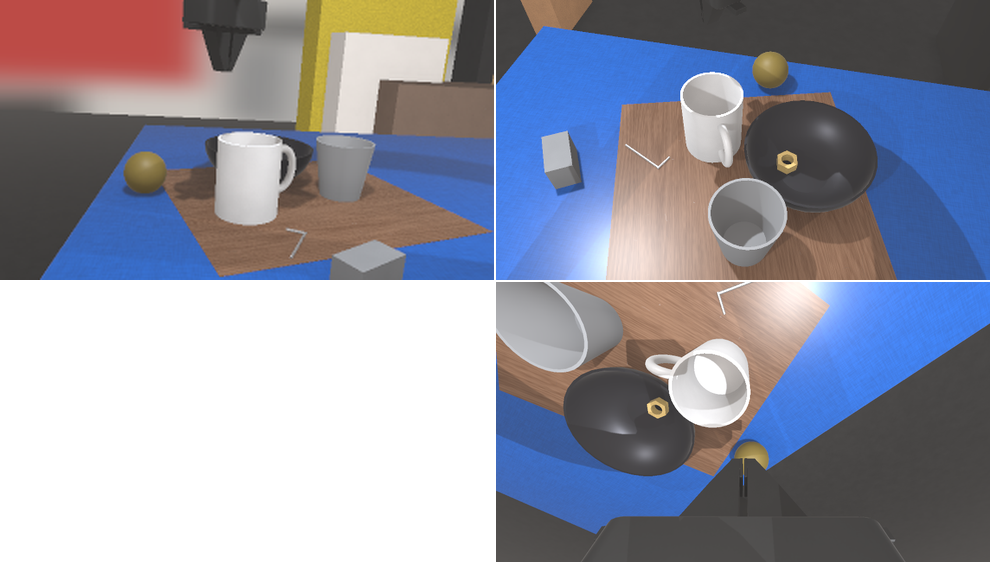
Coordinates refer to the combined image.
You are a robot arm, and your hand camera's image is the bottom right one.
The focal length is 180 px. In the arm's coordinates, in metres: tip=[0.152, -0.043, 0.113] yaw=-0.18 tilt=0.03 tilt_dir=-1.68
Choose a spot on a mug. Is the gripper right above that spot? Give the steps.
Mug: at (707, 383)
Where the gripper would land: (743, 384)
Offset right in the image: about -0.053 m
Offset up in the image: about 0.002 m
Image right, in the arm's axes = (cos(yaw), sin(yaw)) = (cos(-0.18), sin(-0.18)) = (0.984, -0.179)
Image up, in the arm's axes = (-sin(yaw), cos(yaw)) = (0.179, 0.984)
Move = offset right * image right + offset up * image up = -0.053 * (0.984, -0.179) + 0.002 * (0.179, 0.984) = (-0.052, 0.011) m
New position = tip + move = (0.152, -0.043) + (-0.052, 0.011) = (0.100, -0.032) m
Distance to move = sqrt((-0.052)^2 + 0.011^2) = 0.053 m
Lined up (within 0.02 m)? 0.053 >= 0.02, so no
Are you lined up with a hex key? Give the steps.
Hex key: at (728, 290)
Where the gripper would land: (743, 384)
Offset right in the image: about -0.018 m
Offset up in the image: about 0.111 m
Image right, in the arm's axes = (cos(yaw), sin(yaw)) = (cos(-0.18), sin(-0.18)) = (0.984, -0.179)
Image up, in the arm's axes = (-sin(yaw), cos(yaw)) = (0.179, 0.984)
Move = offset right * image right + offset up * image up = -0.018 * (0.984, -0.179) + 0.111 * (0.179, 0.984) = (0.002, 0.112) m
New position = tip + move = (0.152, -0.043) + (0.002, 0.112) = (0.154, 0.069) m
Distance to move = sqrt(0.002^2 + 0.112^2) = 0.112 m
Lined up (within 0.02 m)? 0.112 >= 0.02, so no
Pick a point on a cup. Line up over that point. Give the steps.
Cup: at (554, 324)
Where the gripper would land: (743, 384)
Offset right in the image: about -0.213 m
Offset up in the image: about 0.079 m
Image right, in the arm's axes = (cos(yaw), sin(yaw)) = (cos(-0.18), sin(-0.18)) = (0.984, -0.179)
Image up, in the arm's axes = (-sin(yaw), cos(yaw)) = (0.179, 0.984)
Move = offset right * image right + offset up * image up = -0.213 * (0.984, -0.179) + 0.079 * (0.179, 0.984) = (-0.195, 0.116) m
New position = tip + move = (0.152, -0.043) + (-0.195, 0.116) = (-0.043, 0.073) m
Distance to move = sqrt((-0.195)^2 + 0.116^2) = 0.227 m
Lined up to begin with (within 0.02 m)? 0.227 >= 0.02, so no
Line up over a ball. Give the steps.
Ball: at (752, 452)
Where the gripper would land: (743, 384)
Offset right in the image: about 0.013 m
Offset up in the image: about -0.094 m
Image right, in the arm's axes = (cos(yaw), sin(yaw)) = (cos(-0.18), sin(-0.18)) = (0.984, -0.179)
Image up, in the arm's axes = (-sin(yaw), cos(yaw)) = (0.179, 0.984)
Move = offset right * image right + offset up * image up = 0.013 * (0.984, -0.179) + (-0.094) * (0.179, 0.984) = (-0.004, -0.095) m
New position = tip + move = (0.152, -0.043) + (-0.004, -0.095) = (0.148, -0.138) m
Distance to move = sqrt((-0.004)^2 + (-0.095)^2) = 0.095 m
Lined up to begin with (within 0.02 m)? 0.095 >= 0.02, so no
